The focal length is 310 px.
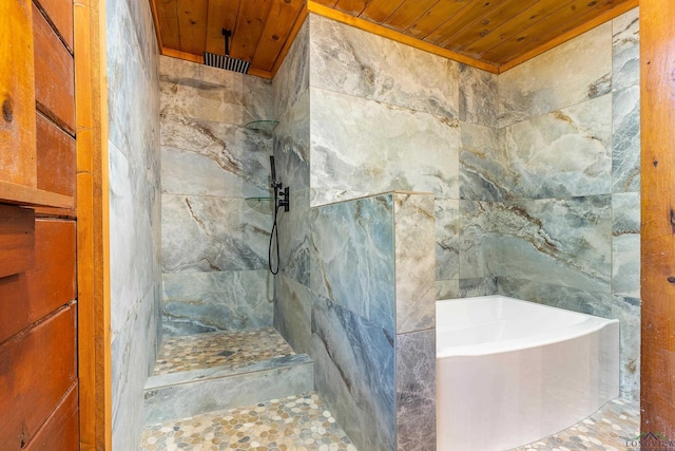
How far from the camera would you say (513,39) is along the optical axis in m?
2.14

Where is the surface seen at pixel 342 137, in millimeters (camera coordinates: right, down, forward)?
(29, -543, 1902)

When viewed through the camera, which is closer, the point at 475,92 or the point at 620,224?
the point at 620,224

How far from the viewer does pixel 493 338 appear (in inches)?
85.0

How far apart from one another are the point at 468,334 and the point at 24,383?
7.33 feet

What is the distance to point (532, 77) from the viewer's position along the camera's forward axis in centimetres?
226

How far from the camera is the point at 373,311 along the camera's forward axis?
1.23 m

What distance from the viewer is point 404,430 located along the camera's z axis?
111 centimetres

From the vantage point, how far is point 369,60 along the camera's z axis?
6.55 ft

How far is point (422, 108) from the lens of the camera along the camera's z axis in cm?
219

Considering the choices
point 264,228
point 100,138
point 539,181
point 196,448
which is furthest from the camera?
point 264,228

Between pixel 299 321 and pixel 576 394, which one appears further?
pixel 299 321

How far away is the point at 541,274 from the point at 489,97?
4.64 feet

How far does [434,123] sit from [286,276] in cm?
156

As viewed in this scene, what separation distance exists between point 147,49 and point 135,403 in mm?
1722

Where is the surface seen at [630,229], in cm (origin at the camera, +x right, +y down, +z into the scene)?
(164, 2, 172)

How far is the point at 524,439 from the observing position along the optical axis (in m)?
1.38

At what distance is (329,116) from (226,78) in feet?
3.88

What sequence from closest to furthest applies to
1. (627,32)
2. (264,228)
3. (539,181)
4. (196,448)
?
(196,448), (627,32), (539,181), (264,228)

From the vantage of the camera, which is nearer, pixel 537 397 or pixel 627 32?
pixel 537 397

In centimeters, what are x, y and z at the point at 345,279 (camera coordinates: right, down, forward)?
(4, 26, 146)

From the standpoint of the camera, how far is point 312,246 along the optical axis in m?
1.82

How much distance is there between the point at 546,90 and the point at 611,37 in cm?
41
